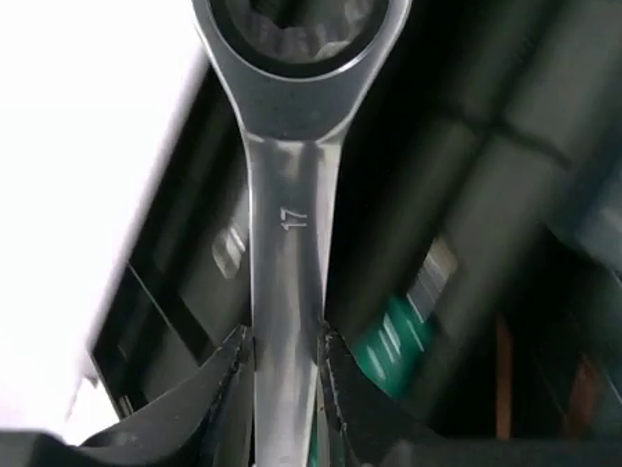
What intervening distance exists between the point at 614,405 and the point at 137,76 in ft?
2.243

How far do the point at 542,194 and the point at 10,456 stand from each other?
28.4 centimetres

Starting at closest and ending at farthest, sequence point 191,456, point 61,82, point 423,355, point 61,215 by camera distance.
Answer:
point 191,456 → point 423,355 → point 61,82 → point 61,215

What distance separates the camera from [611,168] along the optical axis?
0.389 metres

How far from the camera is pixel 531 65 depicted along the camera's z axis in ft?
0.962

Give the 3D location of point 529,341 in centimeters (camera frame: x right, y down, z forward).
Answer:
(16.5, 8.2, 40.3)

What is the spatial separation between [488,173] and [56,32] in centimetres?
59.8

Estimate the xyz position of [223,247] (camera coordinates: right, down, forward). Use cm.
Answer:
(-5.8, 1.0, 36.3)

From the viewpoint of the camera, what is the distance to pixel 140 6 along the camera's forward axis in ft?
2.386

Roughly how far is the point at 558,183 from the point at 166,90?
0.640 meters

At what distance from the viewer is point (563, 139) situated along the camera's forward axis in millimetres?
277

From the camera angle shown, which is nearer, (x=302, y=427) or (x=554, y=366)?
(x=302, y=427)

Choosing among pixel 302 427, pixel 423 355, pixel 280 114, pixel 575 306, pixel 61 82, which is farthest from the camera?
pixel 61 82

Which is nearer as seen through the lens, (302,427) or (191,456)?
(191,456)

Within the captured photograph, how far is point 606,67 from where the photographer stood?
0.885 ft

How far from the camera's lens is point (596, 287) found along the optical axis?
1.245 feet

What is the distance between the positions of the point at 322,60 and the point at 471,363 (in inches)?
9.06

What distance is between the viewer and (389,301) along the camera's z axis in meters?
0.314

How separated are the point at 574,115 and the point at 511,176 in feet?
0.136

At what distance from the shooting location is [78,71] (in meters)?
0.712

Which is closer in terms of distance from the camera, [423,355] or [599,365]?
[423,355]

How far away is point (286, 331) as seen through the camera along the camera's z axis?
0.438ft

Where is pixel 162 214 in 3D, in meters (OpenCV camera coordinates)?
(-0.112, -0.014, 0.415)
